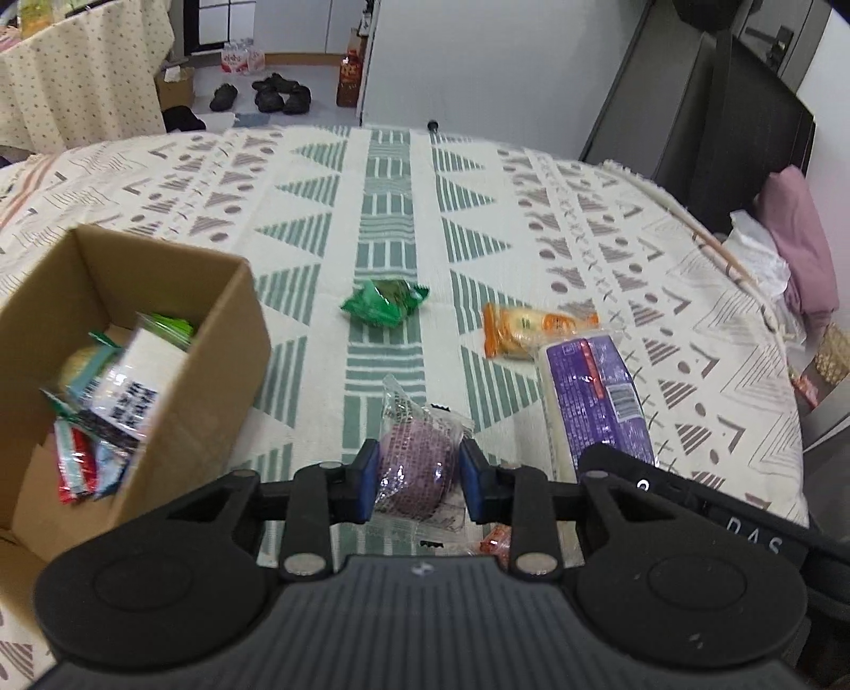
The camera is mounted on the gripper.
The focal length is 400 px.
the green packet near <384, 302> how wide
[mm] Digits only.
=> 36
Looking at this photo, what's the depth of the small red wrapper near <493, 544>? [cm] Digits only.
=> 19.3
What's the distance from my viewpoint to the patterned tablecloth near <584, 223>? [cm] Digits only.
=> 43.3
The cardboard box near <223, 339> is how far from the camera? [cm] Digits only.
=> 16.5
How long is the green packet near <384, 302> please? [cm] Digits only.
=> 5.5
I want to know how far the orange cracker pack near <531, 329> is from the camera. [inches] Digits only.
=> 11.5
